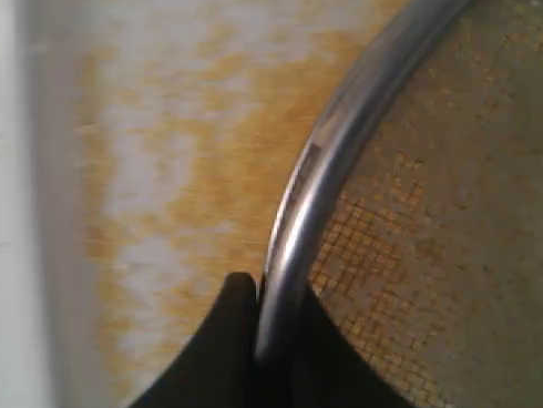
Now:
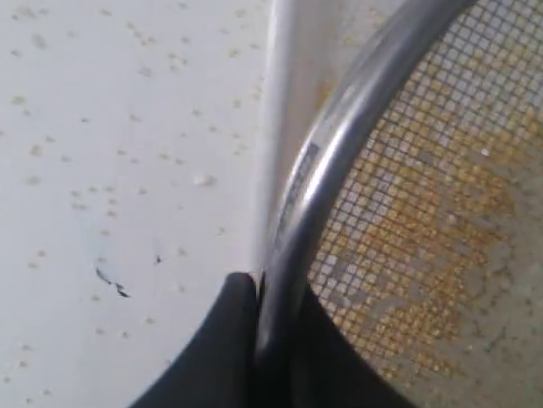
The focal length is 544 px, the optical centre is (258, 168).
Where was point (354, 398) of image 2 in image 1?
on the gripper
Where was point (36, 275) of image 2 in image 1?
out of view
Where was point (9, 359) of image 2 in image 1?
out of view
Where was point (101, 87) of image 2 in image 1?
out of view
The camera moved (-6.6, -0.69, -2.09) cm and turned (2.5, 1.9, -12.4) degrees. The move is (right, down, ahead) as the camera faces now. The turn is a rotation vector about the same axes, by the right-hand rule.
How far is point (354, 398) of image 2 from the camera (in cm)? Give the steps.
Match in image 1: it moves with the camera, so can't triangulate
Estimated depth ~ 7.2 cm
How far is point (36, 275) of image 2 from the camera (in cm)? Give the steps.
Match in image 1: out of view, so can't triangulate
Estimated depth ~ 17.5 cm
